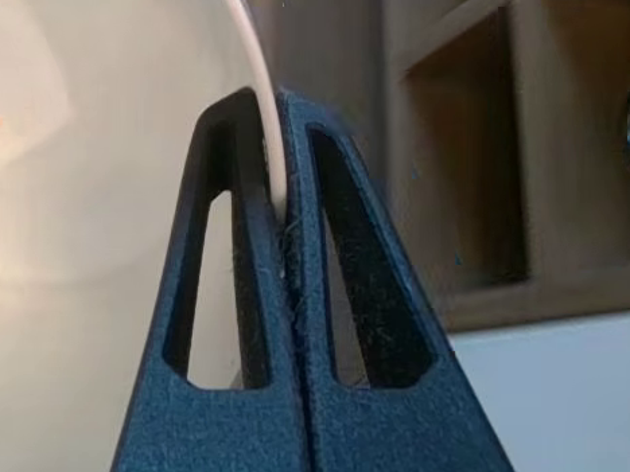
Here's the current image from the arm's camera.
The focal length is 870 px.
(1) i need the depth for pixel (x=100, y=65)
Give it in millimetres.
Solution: around 154 millimetres
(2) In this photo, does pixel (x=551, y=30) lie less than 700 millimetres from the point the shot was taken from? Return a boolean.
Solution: true
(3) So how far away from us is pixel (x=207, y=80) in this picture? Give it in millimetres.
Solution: around 144 millimetres
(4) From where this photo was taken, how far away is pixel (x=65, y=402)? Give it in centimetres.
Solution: around 15.9 centimetres
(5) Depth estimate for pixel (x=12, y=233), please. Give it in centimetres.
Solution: around 17.1 centimetres
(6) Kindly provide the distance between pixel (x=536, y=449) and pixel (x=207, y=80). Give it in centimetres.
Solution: around 37.9 centimetres
